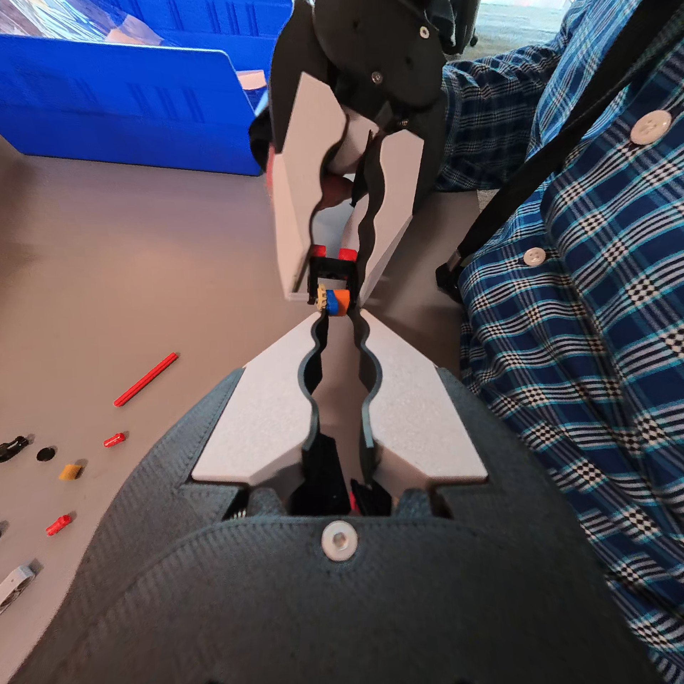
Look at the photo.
The estimated depth of the surface at (667,166) from the camera is 103 mm.
The surface at (171,444) lies at a distance from the surface at (245,321) of about 165 mm.
The straight-line distance between the surface at (667,166) and the surface at (525,616) is 150 mm.
Weighing the surface at (525,616) against the surface at (171,444) for camera distance, the nearer is the surface at (525,616).
The depth of the surface at (539,424) is 143 mm.
